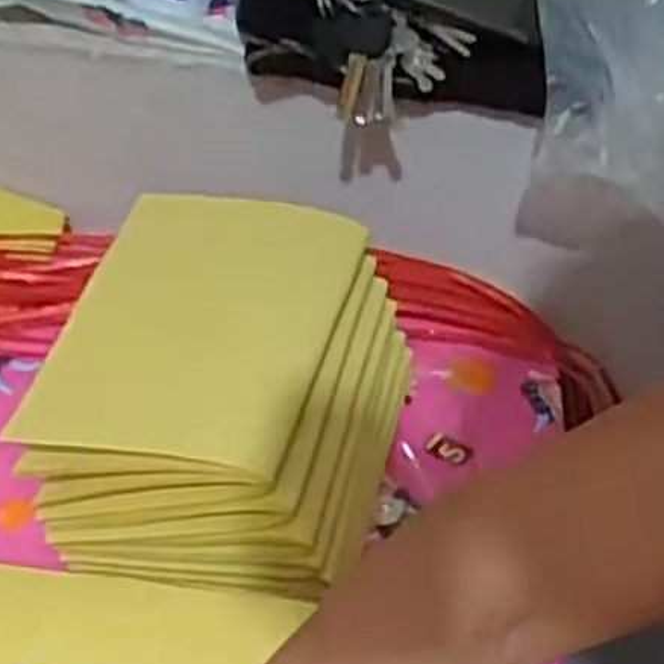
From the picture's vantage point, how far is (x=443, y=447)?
21.98 inches

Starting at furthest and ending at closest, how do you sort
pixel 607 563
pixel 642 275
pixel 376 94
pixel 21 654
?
pixel 642 275
pixel 376 94
pixel 21 654
pixel 607 563

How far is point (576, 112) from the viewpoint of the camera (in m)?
0.51

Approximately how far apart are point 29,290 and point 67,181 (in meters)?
0.08

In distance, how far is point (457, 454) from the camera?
557mm

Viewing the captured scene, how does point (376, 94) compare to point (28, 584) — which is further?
point (376, 94)

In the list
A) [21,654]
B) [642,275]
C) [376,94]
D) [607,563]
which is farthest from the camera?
[642,275]

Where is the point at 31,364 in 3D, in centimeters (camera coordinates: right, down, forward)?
(-16.3, 1.7, 59.2)

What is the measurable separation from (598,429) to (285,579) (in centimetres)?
16.7

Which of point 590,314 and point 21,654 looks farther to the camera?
point 590,314

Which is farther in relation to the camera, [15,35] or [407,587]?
[15,35]

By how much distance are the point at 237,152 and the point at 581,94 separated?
0.644ft

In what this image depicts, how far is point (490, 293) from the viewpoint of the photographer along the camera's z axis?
61.5 centimetres

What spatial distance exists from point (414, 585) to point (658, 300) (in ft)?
1.05

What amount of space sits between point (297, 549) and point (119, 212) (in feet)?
0.99

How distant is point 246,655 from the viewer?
15.26 inches

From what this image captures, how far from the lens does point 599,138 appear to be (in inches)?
20.03

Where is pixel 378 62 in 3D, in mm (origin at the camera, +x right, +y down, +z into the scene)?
(23, -131, 519)

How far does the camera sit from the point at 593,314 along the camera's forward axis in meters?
0.63

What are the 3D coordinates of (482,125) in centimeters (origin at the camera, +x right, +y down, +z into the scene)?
(8.1, -11.1, 56.9)

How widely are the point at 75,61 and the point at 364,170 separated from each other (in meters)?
0.17

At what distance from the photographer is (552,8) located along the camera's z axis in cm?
53.1

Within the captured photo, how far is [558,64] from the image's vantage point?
516 mm
